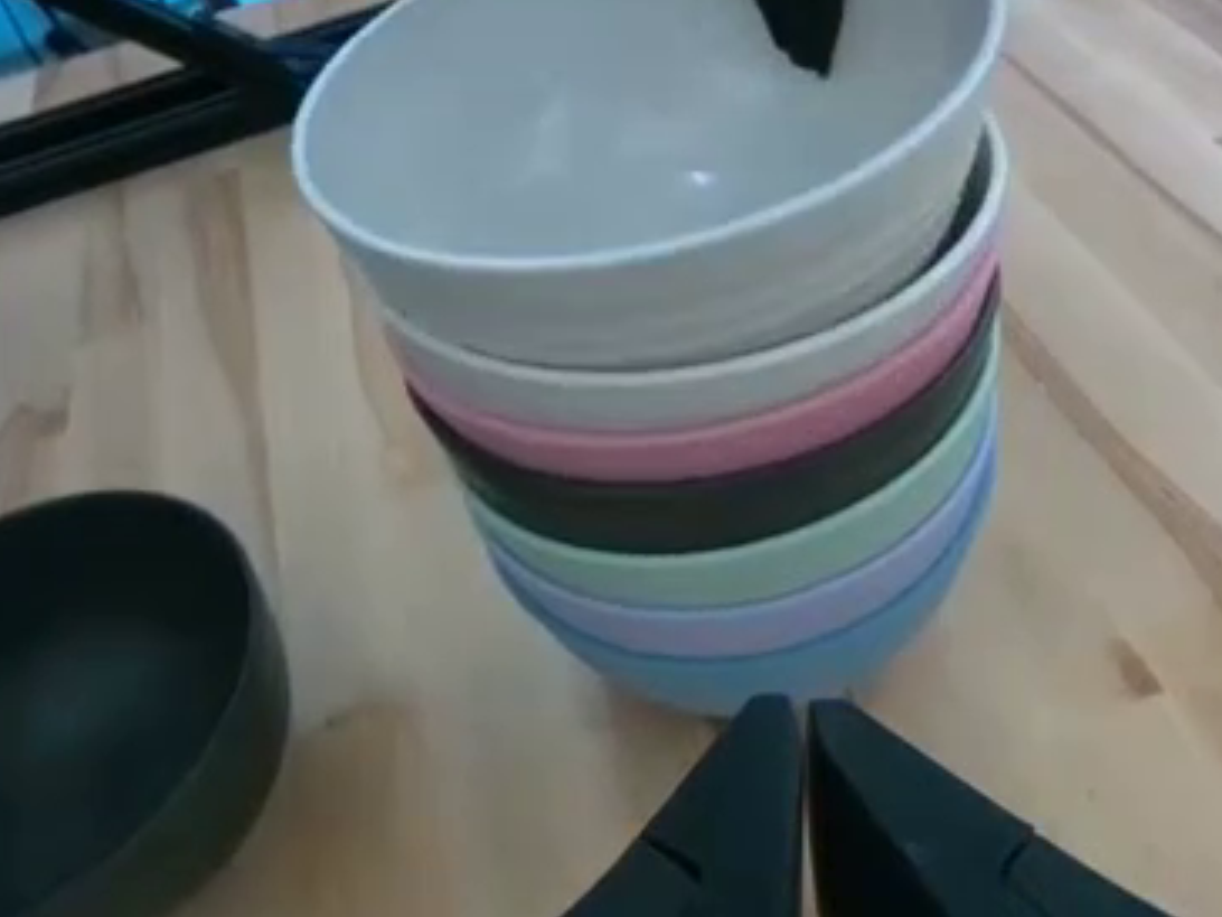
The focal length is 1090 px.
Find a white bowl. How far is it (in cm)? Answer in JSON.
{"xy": [612, 196], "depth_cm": 29.1}
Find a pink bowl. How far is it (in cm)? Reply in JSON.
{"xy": [733, 445], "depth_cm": 21.6}
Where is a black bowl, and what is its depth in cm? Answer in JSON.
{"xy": [25, 733], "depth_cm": 35.1}
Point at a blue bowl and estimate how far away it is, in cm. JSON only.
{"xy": [703, 683], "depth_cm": 28.1}
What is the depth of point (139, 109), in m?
0.64
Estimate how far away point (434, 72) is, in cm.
26.0
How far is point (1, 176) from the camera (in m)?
0.62
